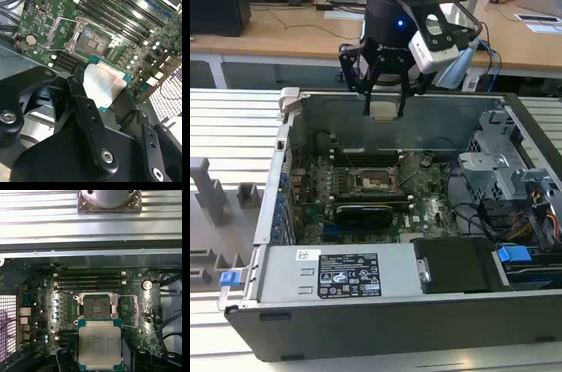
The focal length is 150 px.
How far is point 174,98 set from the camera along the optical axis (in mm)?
267

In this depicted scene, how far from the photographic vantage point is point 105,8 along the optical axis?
26.7 centimetres

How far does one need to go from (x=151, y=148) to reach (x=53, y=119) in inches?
6.82

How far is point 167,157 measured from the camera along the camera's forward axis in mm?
98

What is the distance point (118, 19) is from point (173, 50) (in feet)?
0.440

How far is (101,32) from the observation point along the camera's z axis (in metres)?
0.291

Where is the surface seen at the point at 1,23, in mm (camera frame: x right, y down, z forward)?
(-185, -139, 306)

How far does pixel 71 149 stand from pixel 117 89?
9.2cm

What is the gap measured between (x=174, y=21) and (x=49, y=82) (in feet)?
0.940

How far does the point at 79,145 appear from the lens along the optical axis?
6.9 centimetres

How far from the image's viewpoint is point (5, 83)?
75mm

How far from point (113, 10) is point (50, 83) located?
228 millimetres

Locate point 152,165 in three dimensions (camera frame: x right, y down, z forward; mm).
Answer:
(29, 35, 69)

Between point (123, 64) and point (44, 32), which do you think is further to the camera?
point (123, 64)

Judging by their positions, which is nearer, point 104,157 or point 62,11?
point 104,157

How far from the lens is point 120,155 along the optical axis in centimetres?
7.4

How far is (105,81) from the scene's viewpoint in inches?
5.58

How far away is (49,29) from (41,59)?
7.2 centimetres

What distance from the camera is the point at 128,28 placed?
11.28 inches

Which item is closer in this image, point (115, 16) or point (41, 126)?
point (41, 126)

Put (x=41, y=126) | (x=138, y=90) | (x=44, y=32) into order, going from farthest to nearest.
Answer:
(x=138, y=90)
(x=44, y=32)
(x=41, y=126)

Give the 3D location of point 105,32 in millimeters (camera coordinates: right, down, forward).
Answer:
(28, -114, 292)

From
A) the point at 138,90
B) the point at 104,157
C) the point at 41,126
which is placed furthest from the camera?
the point at 138,90
